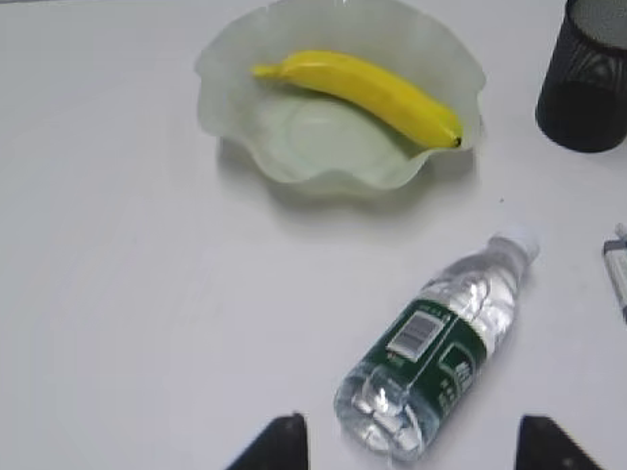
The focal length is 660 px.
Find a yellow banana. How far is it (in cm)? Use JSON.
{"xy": [343, 76], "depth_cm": 52.4}
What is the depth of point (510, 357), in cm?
43.1
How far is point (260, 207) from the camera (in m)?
0.488
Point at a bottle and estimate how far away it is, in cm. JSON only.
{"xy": [397, 396], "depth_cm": 35.1}
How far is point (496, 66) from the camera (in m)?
0.591
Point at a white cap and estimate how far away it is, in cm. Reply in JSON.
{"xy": [514, 234], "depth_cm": 43.6}
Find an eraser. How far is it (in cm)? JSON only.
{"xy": [616, 254], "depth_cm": 47.5}
